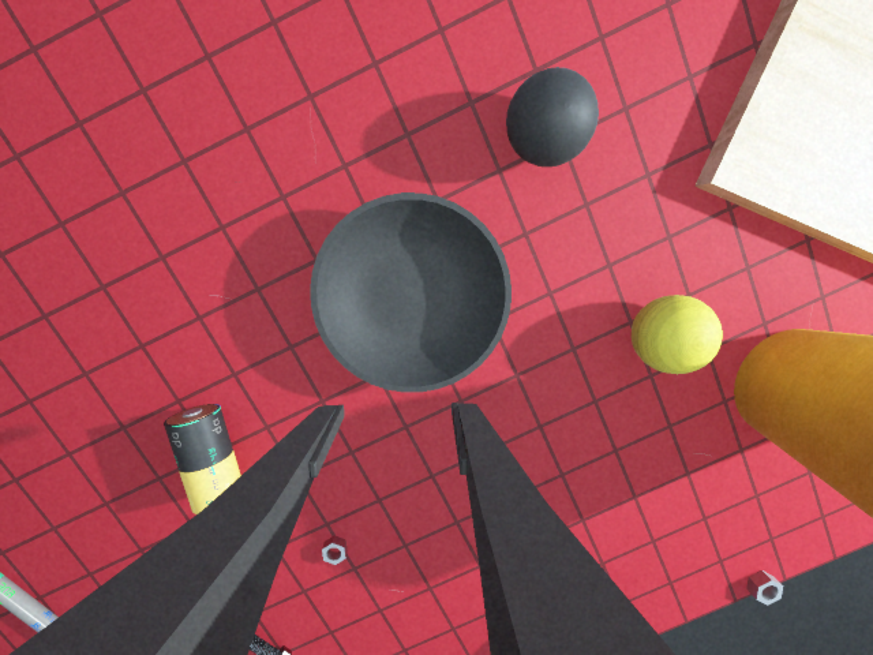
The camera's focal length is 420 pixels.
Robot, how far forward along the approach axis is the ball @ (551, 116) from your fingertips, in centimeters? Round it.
Approximately 5 centimetres.
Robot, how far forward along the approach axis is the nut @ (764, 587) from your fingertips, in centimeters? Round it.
Approximately 8 centimetres.
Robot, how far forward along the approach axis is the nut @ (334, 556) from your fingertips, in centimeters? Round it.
Approximately 8 centimetres.
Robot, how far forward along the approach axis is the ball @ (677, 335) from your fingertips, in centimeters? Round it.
Approximately 6 centimetres.
